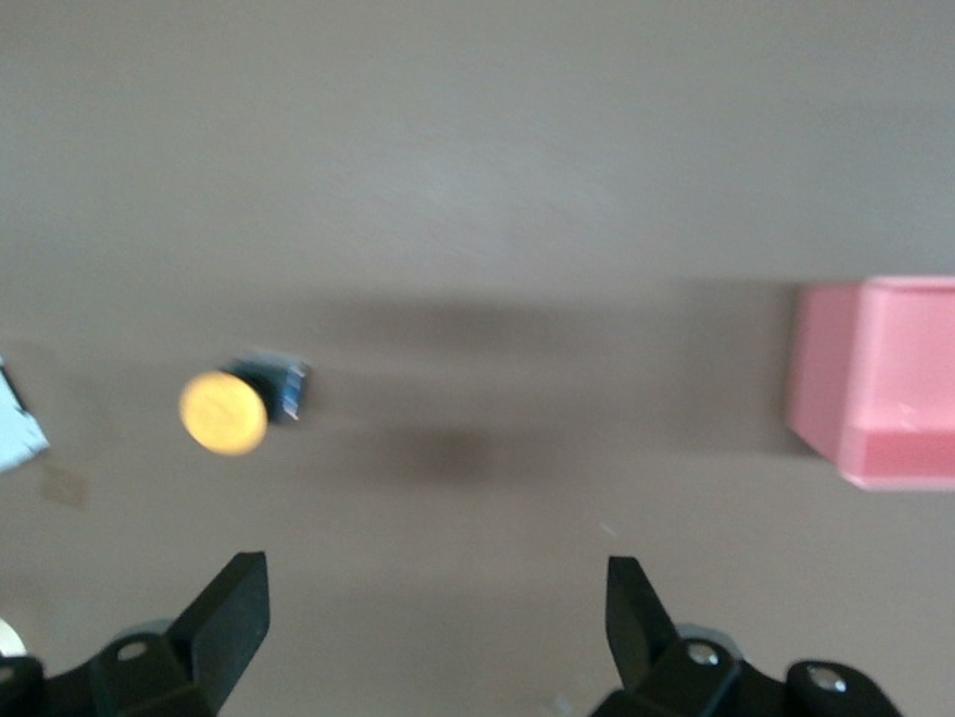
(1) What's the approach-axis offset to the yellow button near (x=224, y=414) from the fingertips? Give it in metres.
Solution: about 0.119 m
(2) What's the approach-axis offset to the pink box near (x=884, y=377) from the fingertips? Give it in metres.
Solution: about 0.201 m
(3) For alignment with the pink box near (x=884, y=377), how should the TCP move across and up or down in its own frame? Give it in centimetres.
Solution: 26.8 cm right, 2.6 cm up
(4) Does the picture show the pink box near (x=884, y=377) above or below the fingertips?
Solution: above
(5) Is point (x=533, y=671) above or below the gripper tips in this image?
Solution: below
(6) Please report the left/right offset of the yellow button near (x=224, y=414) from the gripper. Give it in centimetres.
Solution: 11.3 cm left
